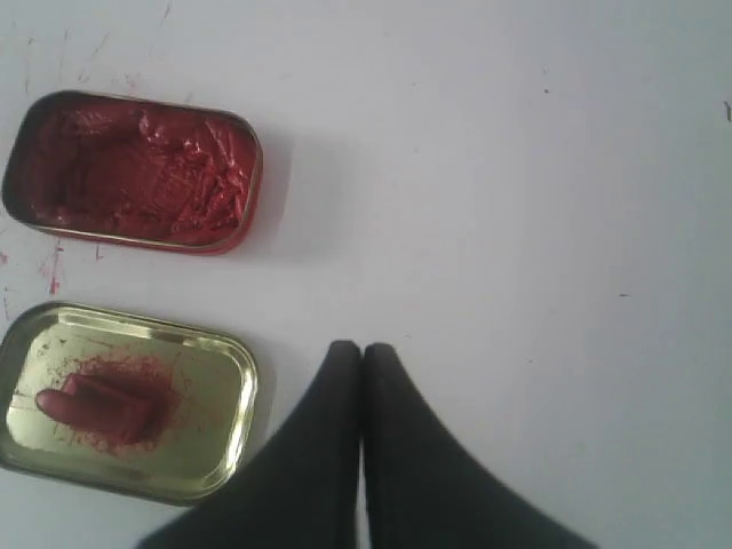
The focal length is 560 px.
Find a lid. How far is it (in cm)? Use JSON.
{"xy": [219, 439], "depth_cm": 29.0}
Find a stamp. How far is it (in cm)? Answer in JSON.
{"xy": [97, 405], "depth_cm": 29.0}
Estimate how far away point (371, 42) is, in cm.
36.1
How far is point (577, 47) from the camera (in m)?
0.364
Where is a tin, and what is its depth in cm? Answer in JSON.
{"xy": [138, 172], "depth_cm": 32.5}
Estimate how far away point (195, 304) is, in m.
0.311
